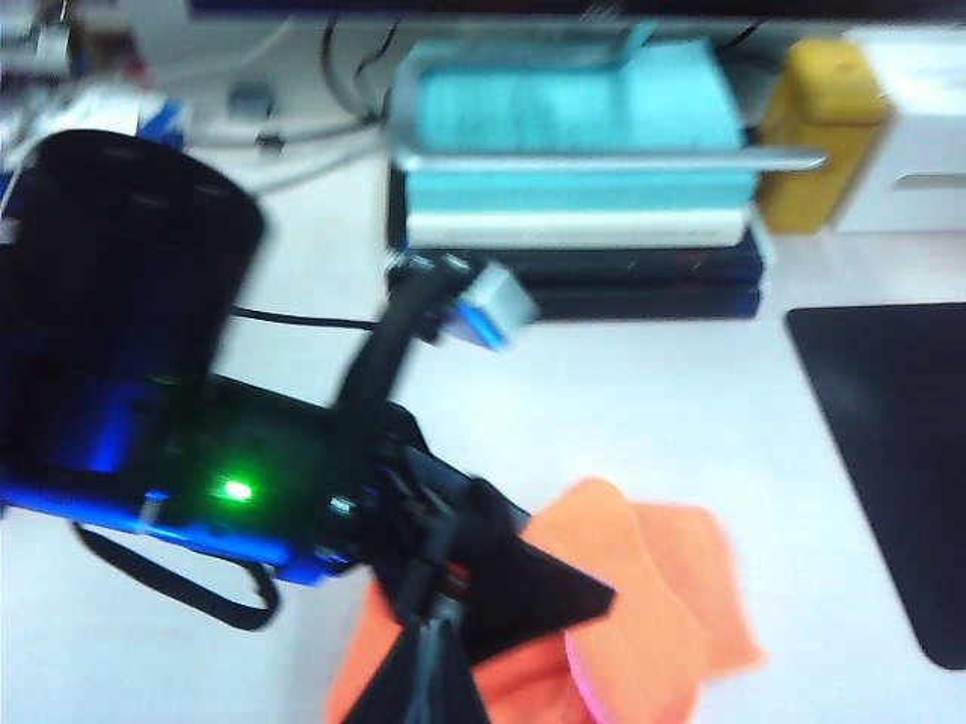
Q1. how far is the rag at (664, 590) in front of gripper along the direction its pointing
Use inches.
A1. 8.2in

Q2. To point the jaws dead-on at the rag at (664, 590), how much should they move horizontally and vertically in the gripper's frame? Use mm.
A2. 104mm right, 238mm down

